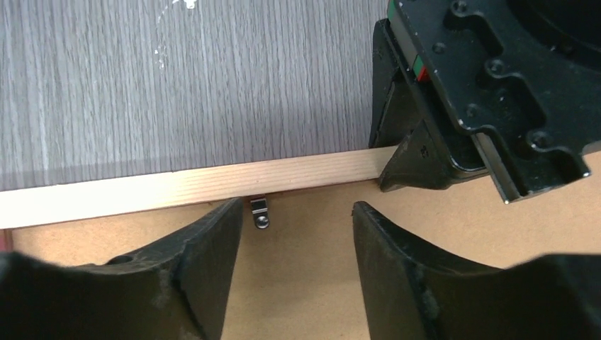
Camera distance of point x=385, y=98? I need it in cm.
12.4 cm

Estimate how far point x=47, y=236 lies from point x=405, y=299 in the physical scene. I need it in cm.
15.8 cm

Need depth of the small metal retaining clip from the camera. I need it in cm.
15.2 cm

